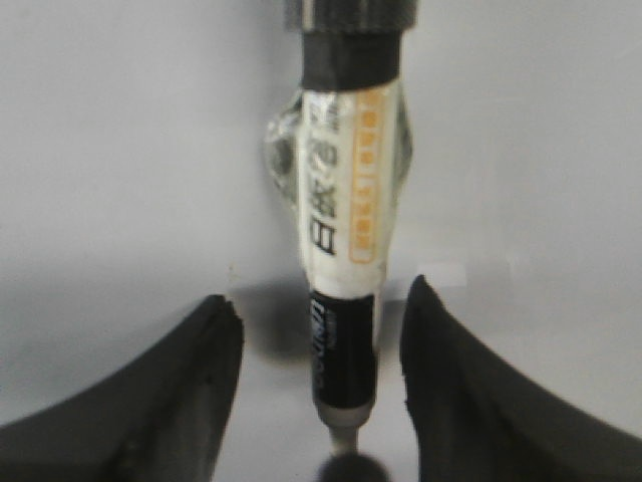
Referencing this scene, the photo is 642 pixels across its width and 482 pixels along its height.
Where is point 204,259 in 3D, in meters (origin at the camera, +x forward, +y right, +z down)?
(0.119, -0.029, 0.010)

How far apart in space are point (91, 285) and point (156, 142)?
0.136ft

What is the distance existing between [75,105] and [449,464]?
0.319 feet

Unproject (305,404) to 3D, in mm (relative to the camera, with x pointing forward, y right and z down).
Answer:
(148, -5, 55)

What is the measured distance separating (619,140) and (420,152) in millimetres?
47

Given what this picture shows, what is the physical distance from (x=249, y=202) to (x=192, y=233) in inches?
0.62

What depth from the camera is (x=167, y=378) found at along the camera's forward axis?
81 millimetres

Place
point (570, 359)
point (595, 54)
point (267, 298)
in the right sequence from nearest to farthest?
point (595, 54), point (267, 298), point (570, 359)

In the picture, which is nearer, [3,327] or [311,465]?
[3,327]

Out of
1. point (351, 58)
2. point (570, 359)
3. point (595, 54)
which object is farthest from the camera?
point (570, 359)

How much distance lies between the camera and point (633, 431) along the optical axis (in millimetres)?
172

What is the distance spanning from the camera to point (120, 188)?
108mm

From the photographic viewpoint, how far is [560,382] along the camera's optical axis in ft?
0.509

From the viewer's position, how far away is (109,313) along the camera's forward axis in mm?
124

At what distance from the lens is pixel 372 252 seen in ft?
0.287

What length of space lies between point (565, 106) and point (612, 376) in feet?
0.313

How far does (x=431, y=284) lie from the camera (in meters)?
0.131

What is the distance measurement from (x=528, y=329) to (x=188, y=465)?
100 mm

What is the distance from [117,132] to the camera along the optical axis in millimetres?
102

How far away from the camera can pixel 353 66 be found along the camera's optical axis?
0.072 metres

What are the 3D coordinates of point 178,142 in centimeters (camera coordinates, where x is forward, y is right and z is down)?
(10.4, -3.0, -1.6)

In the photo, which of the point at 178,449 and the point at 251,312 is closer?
the point at 178,449
